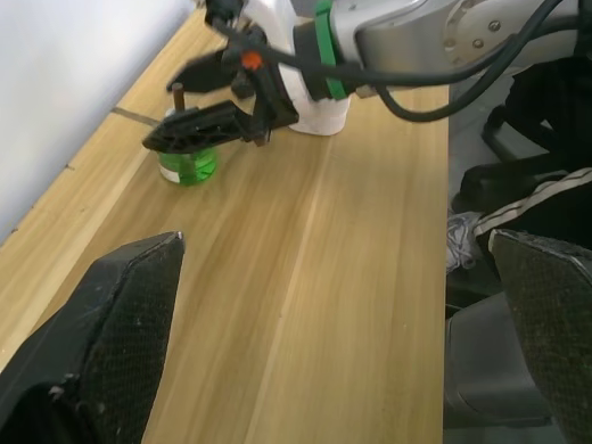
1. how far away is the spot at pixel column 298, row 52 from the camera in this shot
26.0 cm
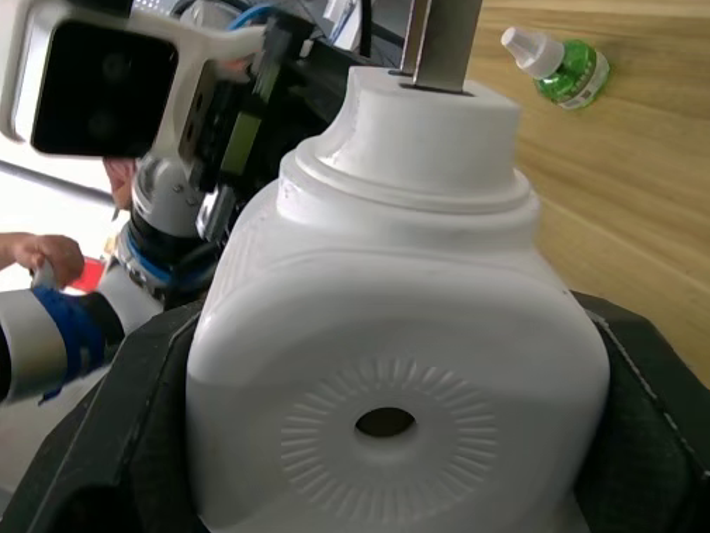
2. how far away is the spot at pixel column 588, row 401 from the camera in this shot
7.3 cm
